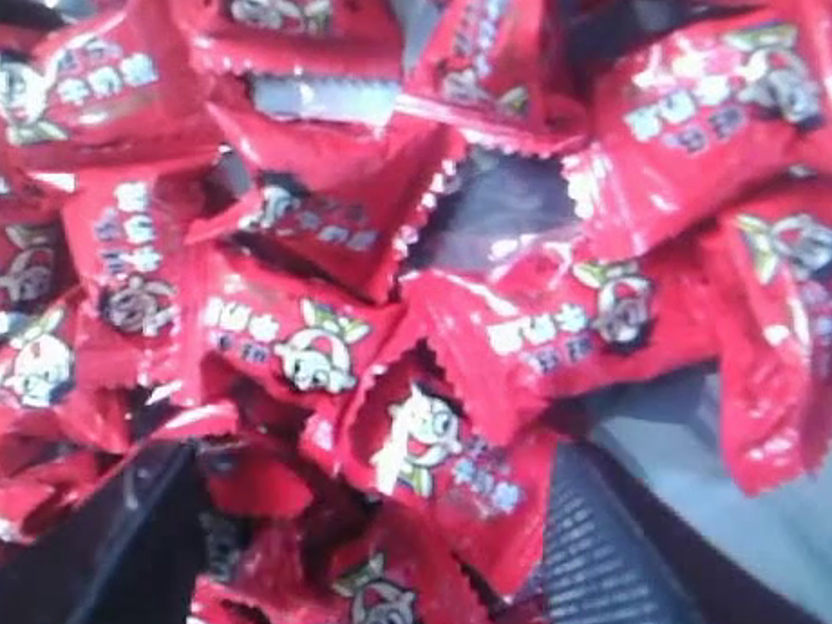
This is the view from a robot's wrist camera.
Prompt: Estimate how far the red candies at (328, 349) sits to the left or right of the gripper tips. (Unit: cm)
Response: My estimate is 0.7 cm to the left.

Prompt: Checking: how far is the red candies at (328, 349) from my camera right now? (Unit: cm)
Response: The depth is 13.0 cm.

Prompt: Is moving up or moving down in the wrist cam view what aims the gripper at the red candies at (328, 349)?
Response: The answer is up.

